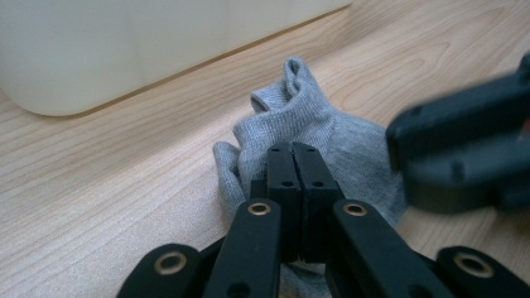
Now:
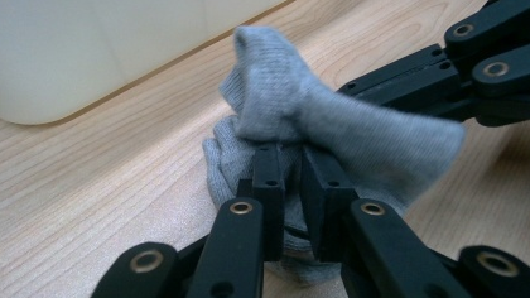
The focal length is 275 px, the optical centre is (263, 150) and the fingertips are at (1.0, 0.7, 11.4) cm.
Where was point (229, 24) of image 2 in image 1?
[247, 39]
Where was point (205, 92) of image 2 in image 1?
[219, 102]
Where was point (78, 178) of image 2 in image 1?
[92, 173]
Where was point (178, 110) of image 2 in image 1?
[192, 117]
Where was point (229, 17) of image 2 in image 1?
[249, 32]
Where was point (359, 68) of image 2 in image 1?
[365, 96]
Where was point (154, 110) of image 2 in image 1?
[169, 114]
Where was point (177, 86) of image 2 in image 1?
[192, 93]
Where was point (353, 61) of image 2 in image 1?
[361, 88]
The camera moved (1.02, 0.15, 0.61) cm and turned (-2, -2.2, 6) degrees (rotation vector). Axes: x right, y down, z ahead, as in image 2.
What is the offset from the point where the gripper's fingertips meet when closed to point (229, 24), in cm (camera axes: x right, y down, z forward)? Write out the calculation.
Match in image 1: (247, 39)
Lens distortion: small
With the camera's turn undone = (247, 39) rotated by (2, 2.2, -6) degrees = (245, 30)
Parallax in x = 245 - 229 = 16 px
Pixels from centre = 245 - 263 = -18 px
Depth = (focal length * move right - pixels from centre * move ahead) / parallax = (275 * 1.02 - (-18) * 0.61) / 16 = (280.5 - (-10.98)) / 16 = 291.48 / 16 = 18.2 cm
Right of the camera = (x - centre x) * depth / focal length = (229 - 263) * 18.2 / 275 = -2.3 cm
Down from the camera = (y - centre y) * depth / focal length = (24 - 150) * 18.2 / 275 = -8.3 cm
Offset = (right, down, depth) - fingertips = (-2.3, -8.3, 18.2) - (1.0, 0.7, 11.4) = (-3.3, -9.0, 6.8) cm
If I closed now, would that point be between the fingertips? no
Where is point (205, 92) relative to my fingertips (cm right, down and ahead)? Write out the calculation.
Match in image 1: (219, 102)
Lens distortion: small
With the camera's turn undone = (219, 102) rotated by (2, 2.2, -6) degrees = (224, 97)
Parallax in x = 224 - 205 = 19 px
Pixels from centre = 224 - 263 = -39 px
Depth = (focal length * move right - pixels from centre * move ahead) / parallax = (275 * 1.02 - (-39) * 0.61) / 19 = (280.5 - (-23.79)) / 19 = 304.29 / 19 = 16.0 cm
Right of the camera = (x - centre x) * depth / focal length = (205 - 263) * 16.0 / 275 = -3.4 cm
Down from the camera = (y - centre y) * depth / focal length = (92 - 150) * 16.0 / 275 = -3.4 cm
Offset = (right, down, depth) - fingertips = (-3.4, -3.4, 16.0) - (1.0, 0.7, 11.4) = (-4.4, -4.1, 4.6) cm
If I closed now, would that point be between the fingertips? no
